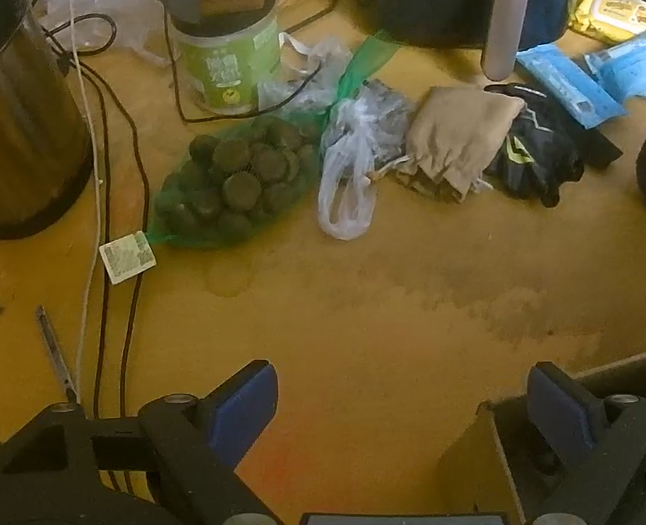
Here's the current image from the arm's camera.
What's the camera's distance to the wooden counter at (x=407, y=303)? Answer in cm. Answer in a sentence. -> Along the camera's viewing axis, the wooden counter at (x=407, y=303) is 41.2 centimeters out.
Who is nearer to the camera, the point at (x=500, y=61) or the point at (x=595, y=321)? Answer in a sentence. -> Of the point at (x=500, y=61) and the point at (x=595, y=321), the camera is closer to the point at (x=595, y=321).
Depth reading at the point at (x=207, y=11)? Answer in cm. Answer in a sentence. -> The camera sees the point at (x=207, y=11) at a depth of 40.8 centimeters.
Do you think the point at (x=224, y=27) or the point at (x=205, y=456) is closer to the camera? Answer in a sentence. -> In this photo, of the point at (x=224, y=27) and the point at (x=205, y=456), the one closer to the camera is the point at (x=205, y=456).
How far away does the point at (x=533, y=350) sit from the point where this was shot? Answer in cm. Answer in a sentence. -> Relative to the camera, the point at (x=533, y=350) sits at a depth of 38.8 centimeters.
